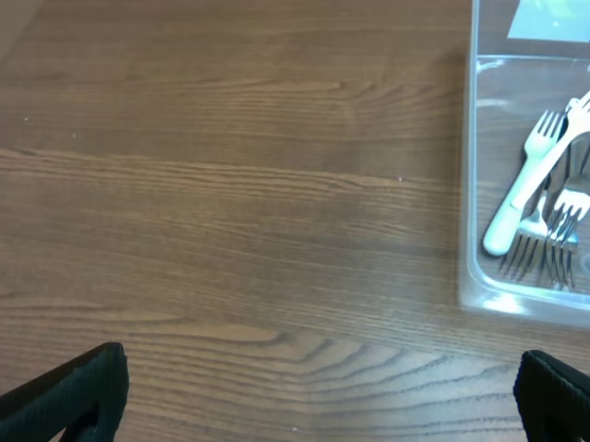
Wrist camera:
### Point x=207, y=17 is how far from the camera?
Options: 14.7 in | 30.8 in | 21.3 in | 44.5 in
21.3 in

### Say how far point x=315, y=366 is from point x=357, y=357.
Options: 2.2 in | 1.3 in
1.3 in

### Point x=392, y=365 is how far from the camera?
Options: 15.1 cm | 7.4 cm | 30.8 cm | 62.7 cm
30.8 cm

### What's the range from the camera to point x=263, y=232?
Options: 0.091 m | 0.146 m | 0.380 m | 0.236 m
0.380 m

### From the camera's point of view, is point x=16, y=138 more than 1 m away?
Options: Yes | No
No

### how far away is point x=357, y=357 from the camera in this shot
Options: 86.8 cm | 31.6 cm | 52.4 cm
31.6 cm

